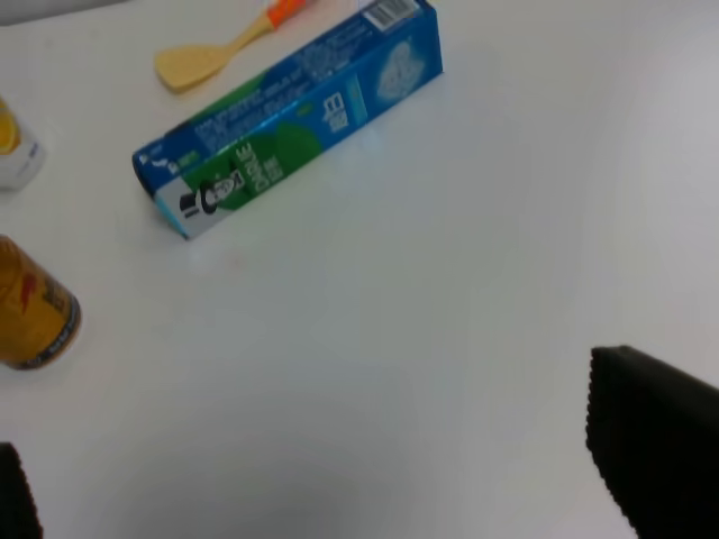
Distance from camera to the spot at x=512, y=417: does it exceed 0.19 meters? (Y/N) Y
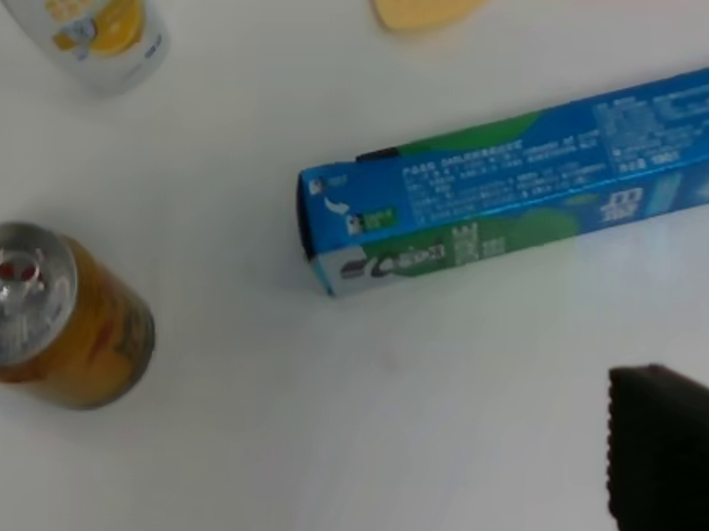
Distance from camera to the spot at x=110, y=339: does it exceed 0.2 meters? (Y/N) Y
